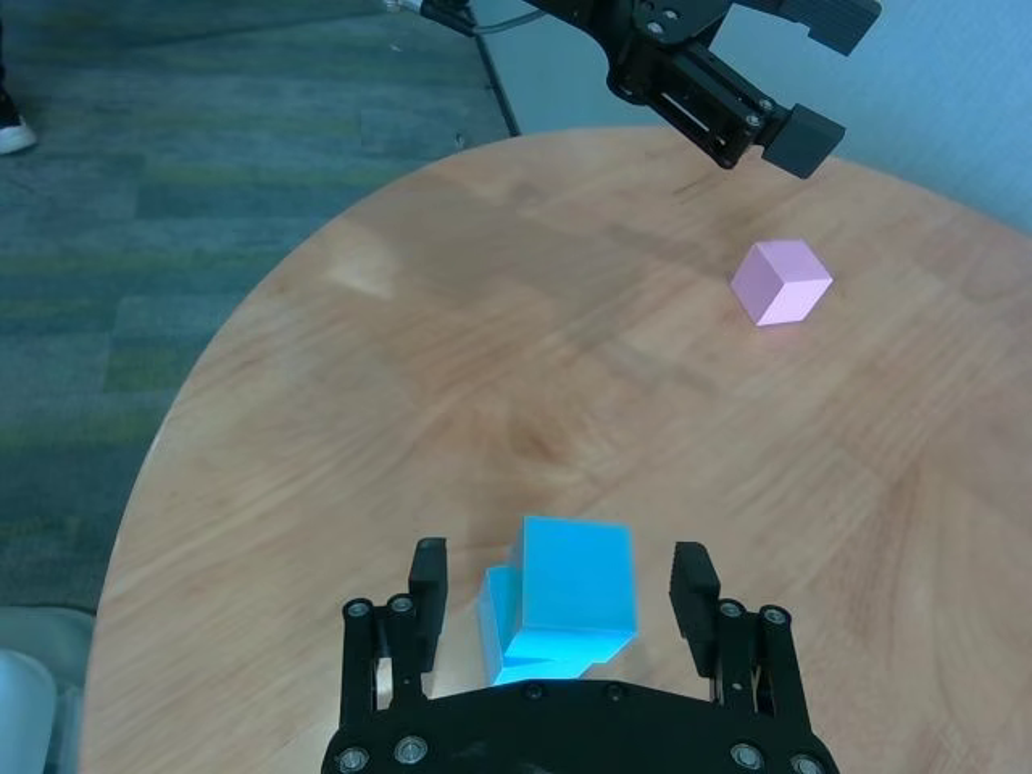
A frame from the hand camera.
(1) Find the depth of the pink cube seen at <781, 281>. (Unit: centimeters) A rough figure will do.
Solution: 30
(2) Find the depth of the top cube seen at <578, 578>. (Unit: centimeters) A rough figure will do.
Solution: 16
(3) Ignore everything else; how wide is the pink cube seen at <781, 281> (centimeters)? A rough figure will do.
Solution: 4
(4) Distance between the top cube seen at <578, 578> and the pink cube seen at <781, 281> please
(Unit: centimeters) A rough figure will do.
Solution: 21
